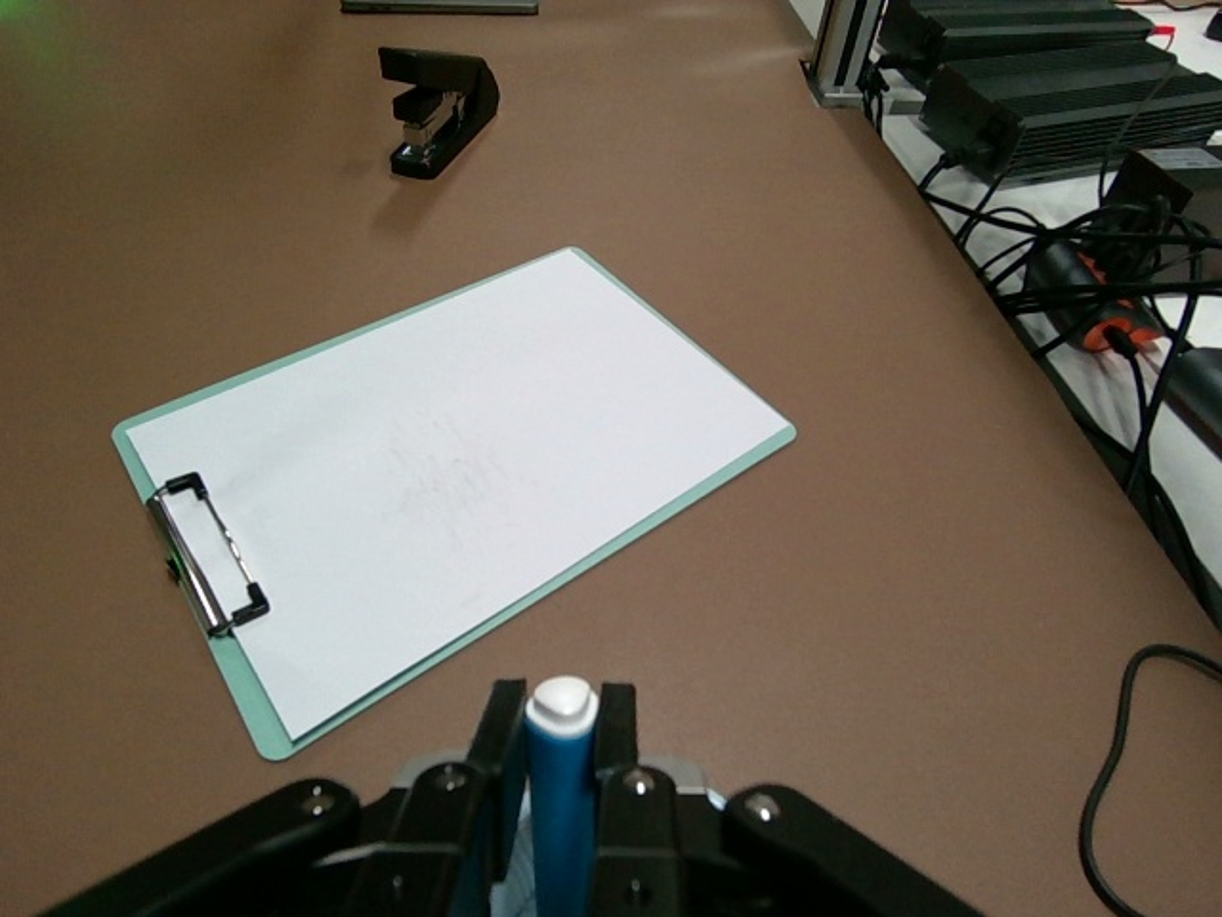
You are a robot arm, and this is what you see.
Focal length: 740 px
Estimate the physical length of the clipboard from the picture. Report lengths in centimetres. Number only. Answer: 31.1
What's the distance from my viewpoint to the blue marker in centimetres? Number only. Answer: 14.2
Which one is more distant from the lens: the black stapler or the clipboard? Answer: black stapler
